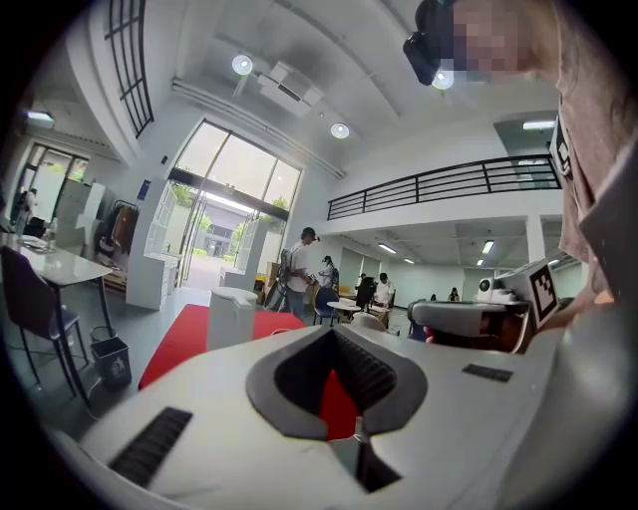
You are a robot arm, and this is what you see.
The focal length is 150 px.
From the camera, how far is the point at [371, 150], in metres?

It's roughly 4.069 metres from the lens.

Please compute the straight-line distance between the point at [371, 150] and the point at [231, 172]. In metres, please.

~4.067 metres

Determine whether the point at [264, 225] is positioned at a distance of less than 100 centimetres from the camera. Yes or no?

No

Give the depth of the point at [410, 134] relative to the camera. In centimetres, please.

Somewhere near 313.7 centimetres.

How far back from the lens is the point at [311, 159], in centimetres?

I'd say 422.9 centimetres.

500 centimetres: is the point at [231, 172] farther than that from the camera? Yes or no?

No

